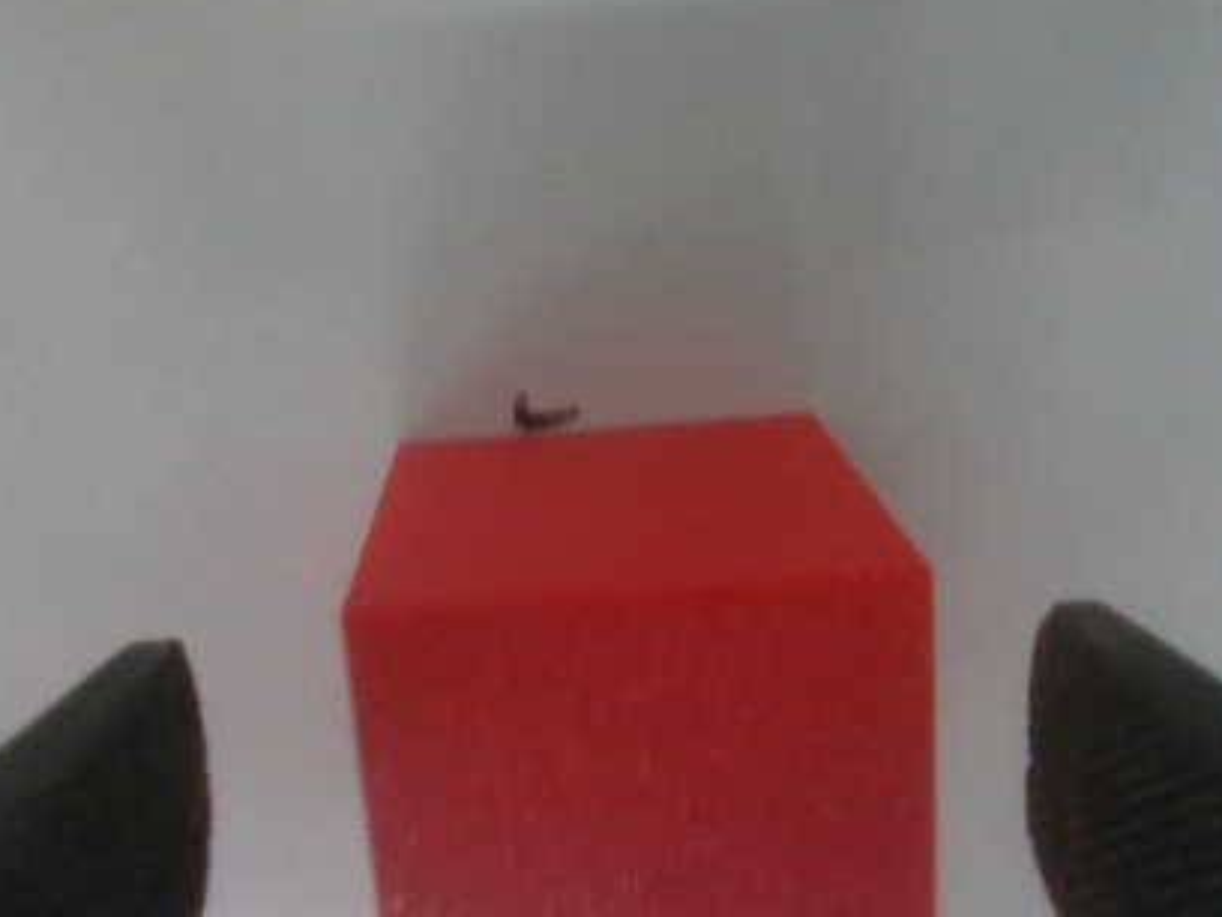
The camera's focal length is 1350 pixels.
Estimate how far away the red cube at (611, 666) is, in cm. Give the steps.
True size ≈ 5.0 cm
Edges: (348, 666), (932, 666)
Size in pixels = 932 − 348 = 584 px
Distance = focal length × true size ÷ size in pixels = 1350 × 5.0 ÷ 584 = 11.6 cm
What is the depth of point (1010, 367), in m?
0.15
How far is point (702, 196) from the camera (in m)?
0.15
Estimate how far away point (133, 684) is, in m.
0.10
